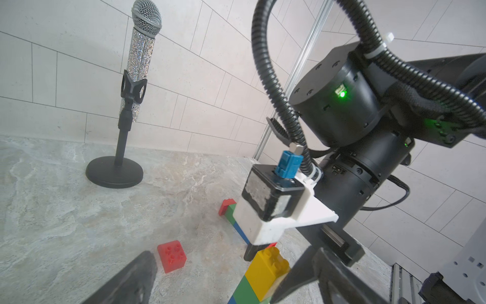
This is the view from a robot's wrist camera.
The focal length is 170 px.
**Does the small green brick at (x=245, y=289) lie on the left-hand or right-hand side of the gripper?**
From what I can see, right.

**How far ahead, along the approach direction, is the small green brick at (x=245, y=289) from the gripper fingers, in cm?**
About 6.0 cm along the axis.

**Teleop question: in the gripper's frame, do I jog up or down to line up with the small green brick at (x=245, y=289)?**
You'd move down.

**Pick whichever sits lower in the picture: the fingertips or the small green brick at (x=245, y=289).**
The small green brick at (x=245, y=289) is lower in the picture.

